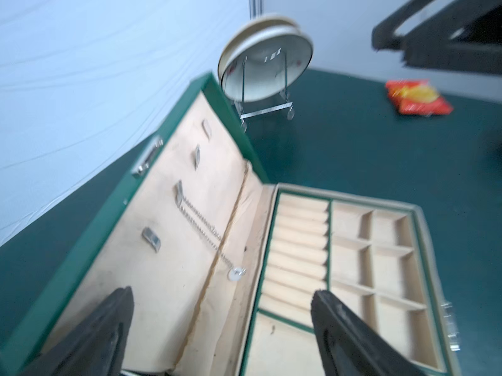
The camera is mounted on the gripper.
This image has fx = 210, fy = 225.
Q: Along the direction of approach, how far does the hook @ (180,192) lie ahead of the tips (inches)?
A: 3.4
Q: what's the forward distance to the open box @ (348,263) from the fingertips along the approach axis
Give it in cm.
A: 12.1
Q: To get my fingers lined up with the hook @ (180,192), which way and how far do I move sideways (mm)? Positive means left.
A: 35
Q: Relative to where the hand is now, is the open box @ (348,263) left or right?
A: right
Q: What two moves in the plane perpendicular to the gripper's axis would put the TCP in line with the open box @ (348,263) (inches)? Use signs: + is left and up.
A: -5.9, -4.2
